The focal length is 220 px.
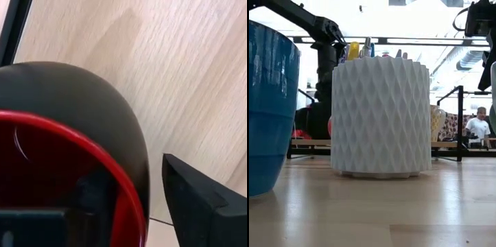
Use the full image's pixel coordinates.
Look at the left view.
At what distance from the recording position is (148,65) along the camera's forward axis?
161 mm

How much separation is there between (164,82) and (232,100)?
0.06 metres

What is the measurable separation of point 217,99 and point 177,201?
0.376 ft

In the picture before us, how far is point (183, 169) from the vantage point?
0.281ft

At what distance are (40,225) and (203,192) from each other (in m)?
0.05

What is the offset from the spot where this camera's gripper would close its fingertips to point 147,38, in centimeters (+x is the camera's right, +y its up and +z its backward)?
(0.7, 7.9, -4.6)

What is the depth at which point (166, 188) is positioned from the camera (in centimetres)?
9.6

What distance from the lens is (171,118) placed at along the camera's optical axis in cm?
17.4

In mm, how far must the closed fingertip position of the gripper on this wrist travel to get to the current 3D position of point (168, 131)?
74

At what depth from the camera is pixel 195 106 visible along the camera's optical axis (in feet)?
0.57

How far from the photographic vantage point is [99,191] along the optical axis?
0.222 ft

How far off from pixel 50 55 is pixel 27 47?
15mm

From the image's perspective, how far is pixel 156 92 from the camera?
16.7 cm

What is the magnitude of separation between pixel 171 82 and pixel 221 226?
0.12 meters

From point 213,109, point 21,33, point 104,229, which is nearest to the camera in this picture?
point 104,229

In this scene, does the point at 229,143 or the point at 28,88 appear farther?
the point at 229,143

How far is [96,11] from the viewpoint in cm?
14.8

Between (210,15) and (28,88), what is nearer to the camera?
(28,88)

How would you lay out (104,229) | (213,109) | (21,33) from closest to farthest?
(104,229) → (21,33) → (213,109)

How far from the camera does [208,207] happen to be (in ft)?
0.20

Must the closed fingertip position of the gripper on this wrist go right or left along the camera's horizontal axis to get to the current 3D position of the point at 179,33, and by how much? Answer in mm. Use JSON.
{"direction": "right", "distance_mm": 30}

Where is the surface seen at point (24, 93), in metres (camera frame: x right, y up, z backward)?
(-0.031, 0.010, -0.070)

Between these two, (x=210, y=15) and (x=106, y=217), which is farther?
(x=210, y=15)

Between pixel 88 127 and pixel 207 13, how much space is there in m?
0.14

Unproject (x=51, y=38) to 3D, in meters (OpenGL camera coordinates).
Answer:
(-0.049, 0.058, -0.149)

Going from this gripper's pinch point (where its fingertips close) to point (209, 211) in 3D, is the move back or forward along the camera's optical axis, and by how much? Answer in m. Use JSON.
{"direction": "back", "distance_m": 0.049}

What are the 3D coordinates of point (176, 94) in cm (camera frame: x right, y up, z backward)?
(4.0, 2.2, -16.9)
